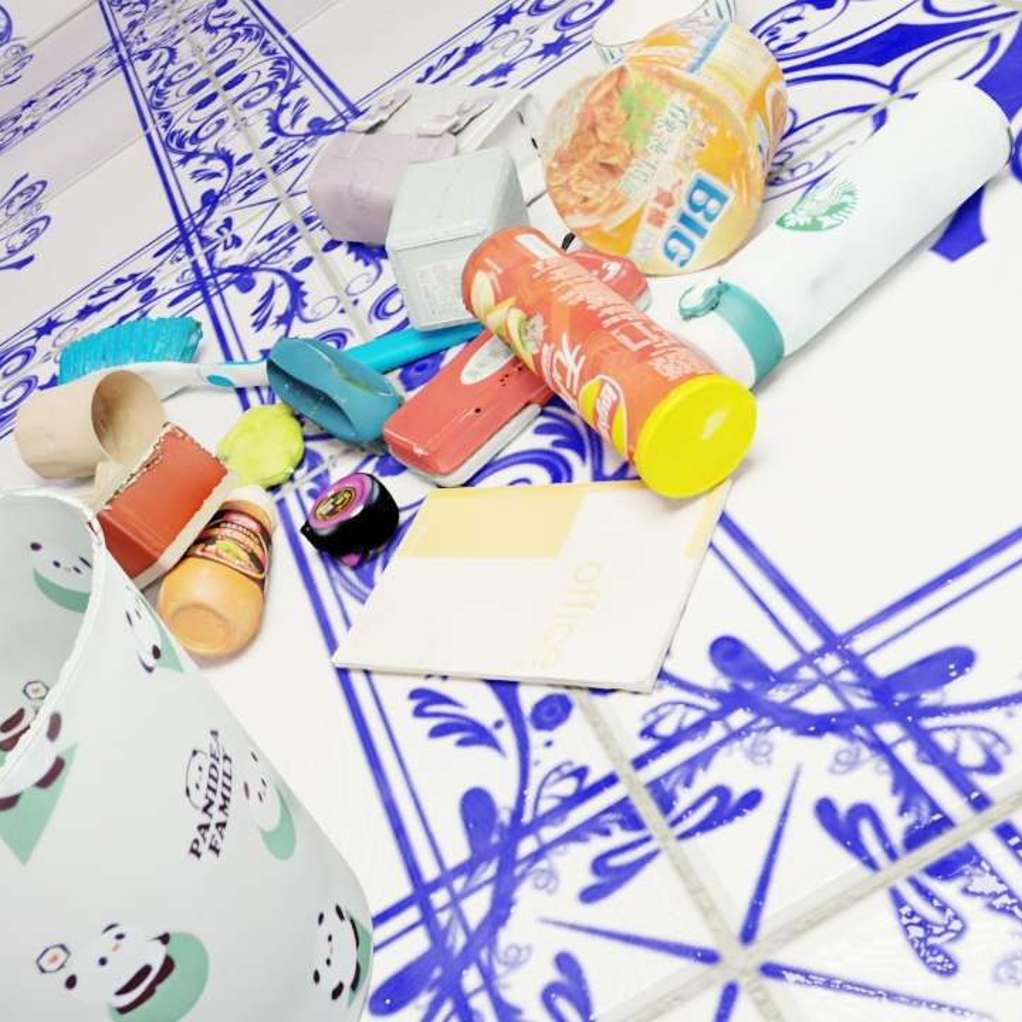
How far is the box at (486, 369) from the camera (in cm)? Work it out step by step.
Edge pixels: (410, 469), (627, 260)
True size parallel to the image plane ≈ 20.3 cm
Size in pixels = √((627 - 410)² + (469 - 260)²) = 301 px
Focal length ≈ 1300 px
Distance from the camera = focal length · true size / size in pixels = 1300 · 20.3 / 301 = 87.7 cm
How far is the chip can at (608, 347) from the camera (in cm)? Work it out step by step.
Edge pixels: (489, 237), (731, 472)
True size parallel to the image plane ≈ 19.6 cm
Size in pixels = √((731 - 489)² + (472 - 237)²) = 337 px
Distance from the camera = focal length · true size / size in pixels = 1300 · 19.6 / 337 = 75.6 cm
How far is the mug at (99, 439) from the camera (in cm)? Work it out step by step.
Edge pixels: (135, 373), (43, 478)
True size parallel to the image plane ≈ 11.7 cm
Size in pixels = √((135 - 43)² + (478 - 373)²) = 140 px
Distance from the camera = focal length · true size / size in pixels = 1300 · 11.7 / 140 = 108.6 cm
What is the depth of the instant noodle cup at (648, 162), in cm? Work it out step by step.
Edge pixels: (665, 24), (665, 276)
True size parallel to the image plane ≈ 16.9 cm
Size in pixels = 276 - 24 = 252 px
Distance from the camera = focal length · true size / size in pixels = 1300 · 16.9 / 252 = 87.2 cm
